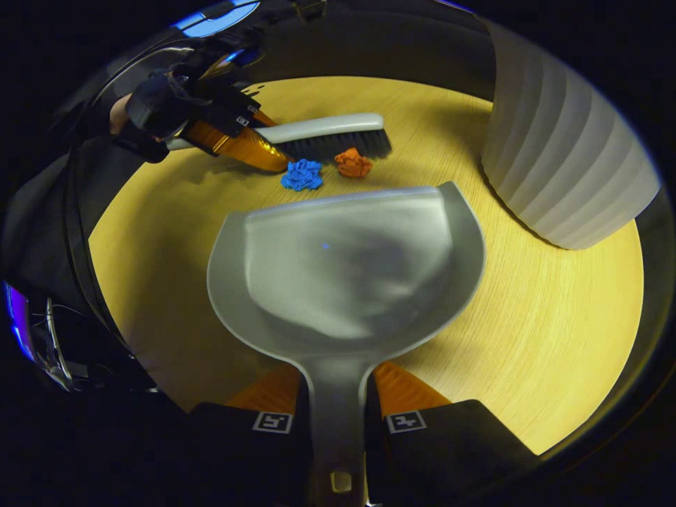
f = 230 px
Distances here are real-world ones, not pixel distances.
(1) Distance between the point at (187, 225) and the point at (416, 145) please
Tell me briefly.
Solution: Around 0.308 m.
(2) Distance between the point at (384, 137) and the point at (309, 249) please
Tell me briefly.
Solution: Around 0.150 m.
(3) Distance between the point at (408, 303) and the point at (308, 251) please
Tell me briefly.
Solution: Around 0.089 m.
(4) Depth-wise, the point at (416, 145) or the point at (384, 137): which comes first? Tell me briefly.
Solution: That would be the point at (384, 137).
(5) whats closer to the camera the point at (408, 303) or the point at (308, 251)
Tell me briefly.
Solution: Should be the point at (408, 303).
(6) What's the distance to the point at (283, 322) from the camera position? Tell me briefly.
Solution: Somewhere near 0.156 m.
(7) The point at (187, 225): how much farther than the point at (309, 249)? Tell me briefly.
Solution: The point at (187, 225) is 0.062 m farther back.
